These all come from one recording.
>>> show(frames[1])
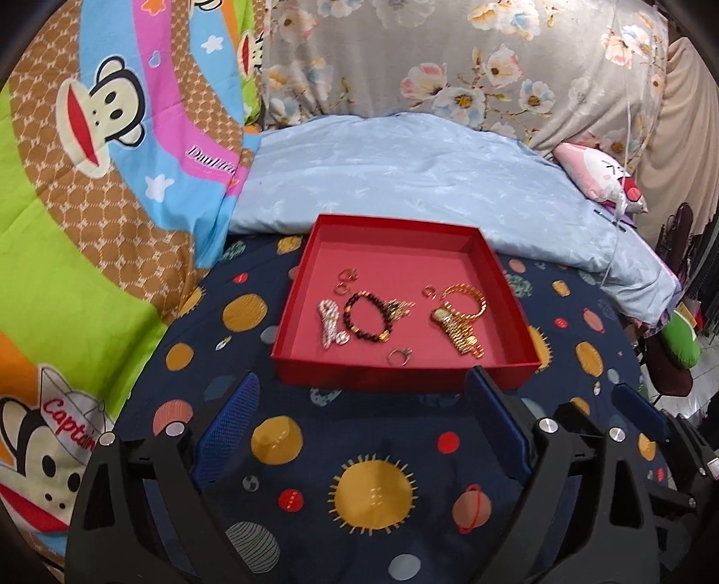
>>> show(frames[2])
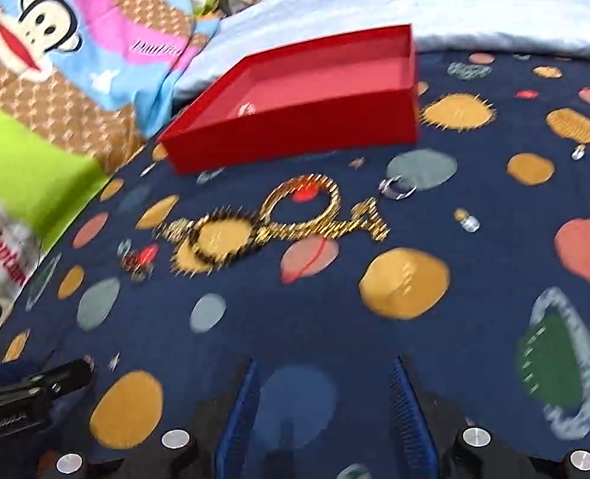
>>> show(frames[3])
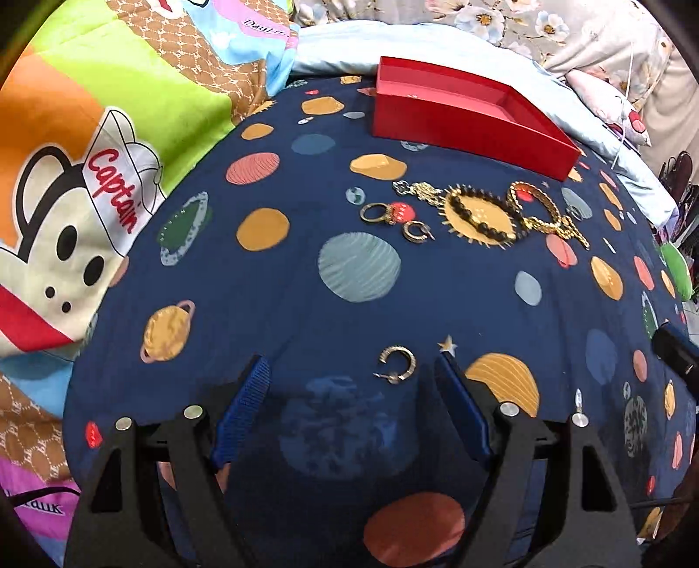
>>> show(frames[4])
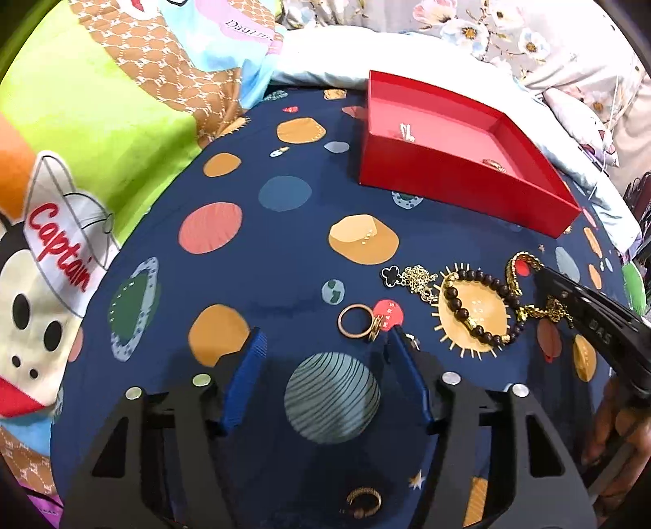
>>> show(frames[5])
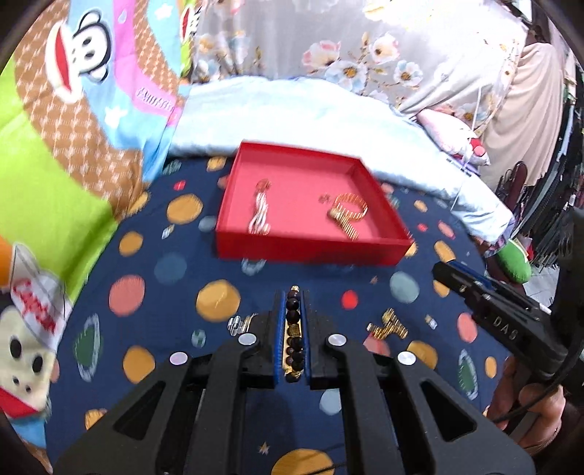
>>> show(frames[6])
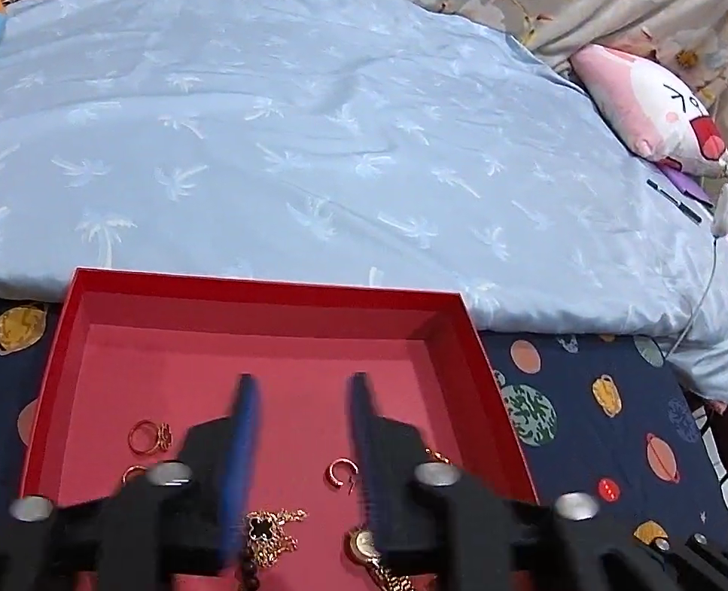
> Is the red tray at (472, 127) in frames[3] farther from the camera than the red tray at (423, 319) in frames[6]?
no
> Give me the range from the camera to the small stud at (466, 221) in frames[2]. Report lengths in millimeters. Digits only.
207
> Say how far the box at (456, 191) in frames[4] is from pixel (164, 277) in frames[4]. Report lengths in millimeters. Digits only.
230
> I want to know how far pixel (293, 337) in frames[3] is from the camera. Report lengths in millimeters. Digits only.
134
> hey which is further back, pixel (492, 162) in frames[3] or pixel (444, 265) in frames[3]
pixel (492, 162) in frames[3]
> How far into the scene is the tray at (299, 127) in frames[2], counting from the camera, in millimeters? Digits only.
296
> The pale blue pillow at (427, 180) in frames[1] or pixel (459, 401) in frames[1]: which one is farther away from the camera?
pale blue pillow at (427, 180) in frames[1]
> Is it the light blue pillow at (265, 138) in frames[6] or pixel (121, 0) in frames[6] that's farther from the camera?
pixel (121, 0) in frames[6]
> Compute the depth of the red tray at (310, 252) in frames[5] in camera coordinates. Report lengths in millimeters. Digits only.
257
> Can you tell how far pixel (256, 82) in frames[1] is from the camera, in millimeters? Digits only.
693
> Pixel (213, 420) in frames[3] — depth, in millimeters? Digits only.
67
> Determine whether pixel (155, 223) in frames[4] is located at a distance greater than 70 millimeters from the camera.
yes
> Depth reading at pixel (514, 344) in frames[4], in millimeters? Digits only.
132
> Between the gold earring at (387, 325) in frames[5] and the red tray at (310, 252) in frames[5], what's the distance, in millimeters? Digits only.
127
